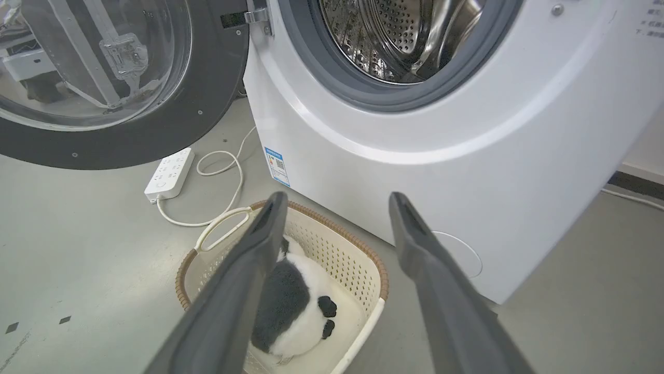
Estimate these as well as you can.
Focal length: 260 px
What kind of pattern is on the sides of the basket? Rows of small holes
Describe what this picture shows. A gripper reaches toward a cream basket holding a black and white plush item, in front of a white front-loading washing machine with its round door open and a white power strip on the grey floor.
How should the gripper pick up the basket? Grasp it by a handle or the rim and lift it slowly, keeping it level so nothing falls out.
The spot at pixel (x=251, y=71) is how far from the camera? 51.7 centimetres or so.
